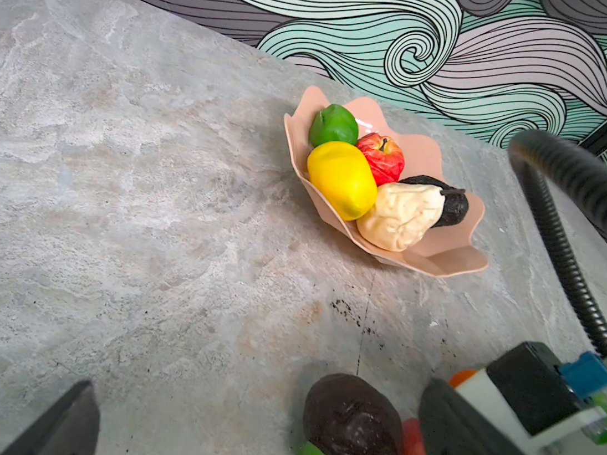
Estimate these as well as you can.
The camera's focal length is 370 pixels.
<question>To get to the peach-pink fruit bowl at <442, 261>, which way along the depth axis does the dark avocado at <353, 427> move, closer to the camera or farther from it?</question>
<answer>farther</answer>
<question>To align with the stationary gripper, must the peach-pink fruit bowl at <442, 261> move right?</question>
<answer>no</answer>
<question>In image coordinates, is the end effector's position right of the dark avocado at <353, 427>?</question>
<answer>no</answer>
